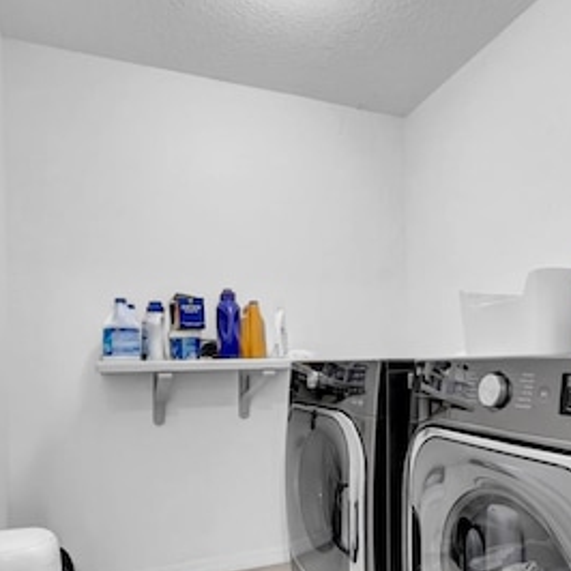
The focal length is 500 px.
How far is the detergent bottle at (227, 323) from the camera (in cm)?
235.2
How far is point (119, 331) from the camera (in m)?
2.150
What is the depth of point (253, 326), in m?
2.396
